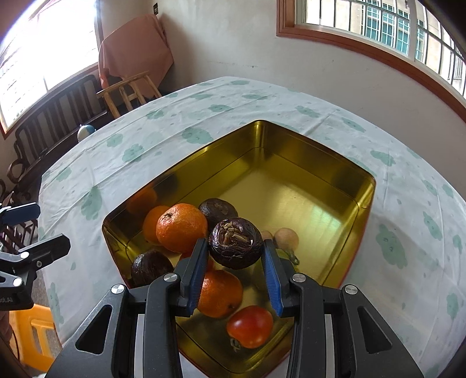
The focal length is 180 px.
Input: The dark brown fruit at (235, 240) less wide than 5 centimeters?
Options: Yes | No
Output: Yes
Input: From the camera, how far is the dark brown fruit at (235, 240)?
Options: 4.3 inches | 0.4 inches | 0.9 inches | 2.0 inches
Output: 4.3 inches
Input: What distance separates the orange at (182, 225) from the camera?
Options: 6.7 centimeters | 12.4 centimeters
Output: 12.4 centimeters
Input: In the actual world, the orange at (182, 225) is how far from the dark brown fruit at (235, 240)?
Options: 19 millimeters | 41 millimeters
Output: 41 millimeters
